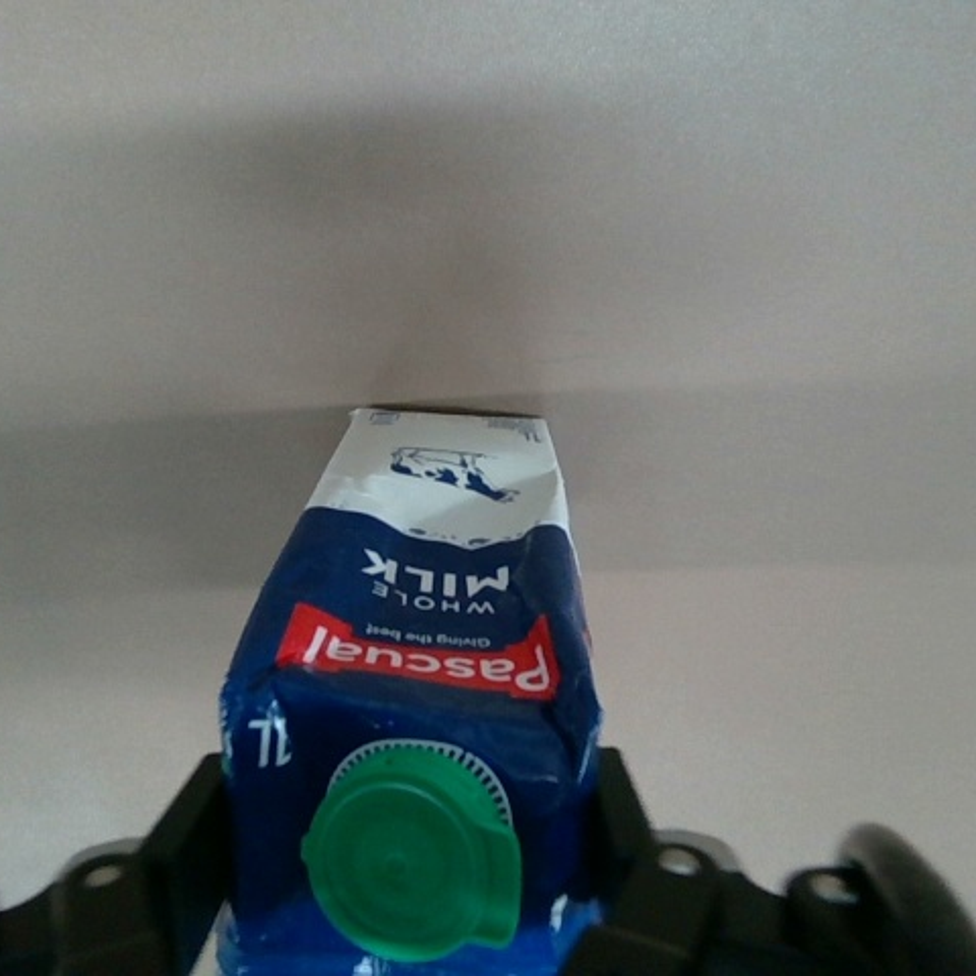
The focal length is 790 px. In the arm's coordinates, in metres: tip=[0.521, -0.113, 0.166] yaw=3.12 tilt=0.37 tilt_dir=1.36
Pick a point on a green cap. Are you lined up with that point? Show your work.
Green cap: at (411, 855)
Spot straight below the gripper: (461, 451)
Error right in the image ≈ 0.006 m, ignoring height (the point only appears left of the landing spot because of the viewpoint)
Error up in the image ≈ 0.023 m, ignoring height (the point only appears below the landing spot because of the viewpoint)
Image right, in the arm's axes = (cos(yaw), sin(yaw)) = (cos(3.12), sin(3.12)) = (-1.000, 0.022)
Image up, in the arm's axes = (-sin(yaw), cos(yaw)) = (-0.022, -1.000)
Move = error right × image right + error up × image up = 0.006 × (-1.000, 0.022) + 0.023 × (-0.022, -1.000) = (-0.007, -0.023) m
Target = tip + move = (0.521, -0.113) + (-0.007, -0.023) = (0.514, -0.136) m
Distance to move = √((-0.007)² + (-0.023)²) = 0.024 m
Lined up (within 0.02 m)? 0.024 ≥ 0.02, so no
